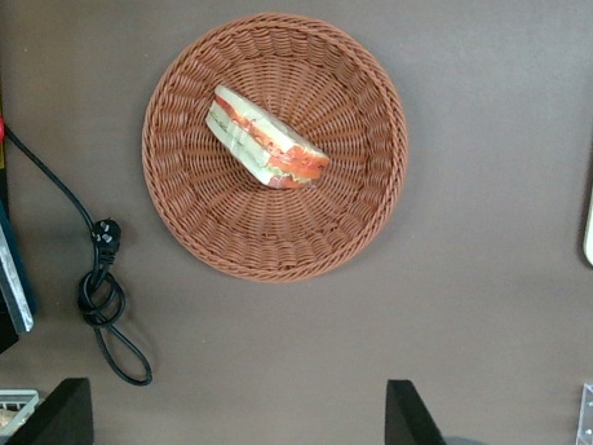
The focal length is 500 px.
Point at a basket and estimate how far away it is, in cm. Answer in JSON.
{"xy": [340, 79], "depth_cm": 57.0}
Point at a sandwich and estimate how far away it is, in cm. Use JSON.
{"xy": [262, 140], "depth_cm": 49.3}
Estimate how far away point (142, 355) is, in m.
0.672
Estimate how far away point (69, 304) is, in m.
0.662
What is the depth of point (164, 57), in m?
0.595
